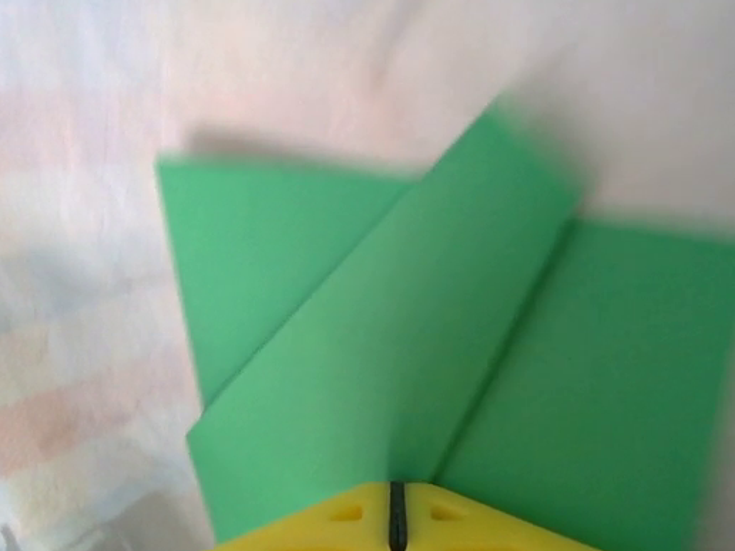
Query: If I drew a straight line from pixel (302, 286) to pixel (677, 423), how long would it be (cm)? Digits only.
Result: 5.9
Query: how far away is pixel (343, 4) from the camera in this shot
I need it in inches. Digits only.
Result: 3.1
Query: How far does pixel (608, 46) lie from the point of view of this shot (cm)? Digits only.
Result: 5.7
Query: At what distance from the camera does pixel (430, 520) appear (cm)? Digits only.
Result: 7.3
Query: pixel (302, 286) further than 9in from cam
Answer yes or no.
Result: no
